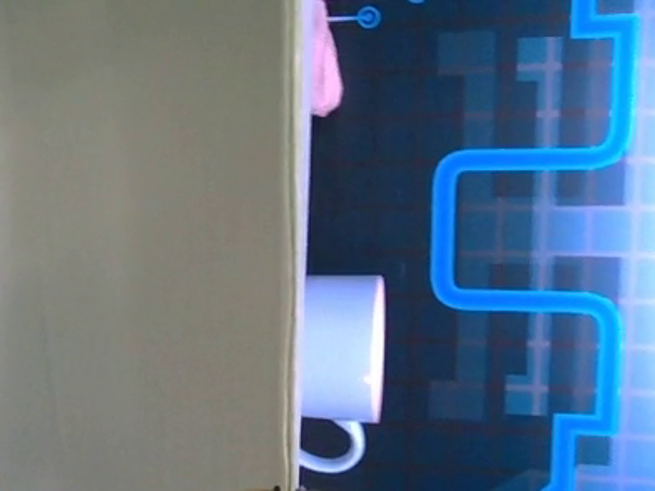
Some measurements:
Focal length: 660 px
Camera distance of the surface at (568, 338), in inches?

Roughly 21.6in

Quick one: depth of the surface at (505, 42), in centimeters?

Roughly 54.7cm

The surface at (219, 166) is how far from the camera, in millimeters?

Roughly 101mm

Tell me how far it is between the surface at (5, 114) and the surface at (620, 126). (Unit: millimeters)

Roughly 521mm

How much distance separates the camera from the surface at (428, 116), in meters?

Roughly 0.557m

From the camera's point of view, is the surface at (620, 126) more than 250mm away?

Yes

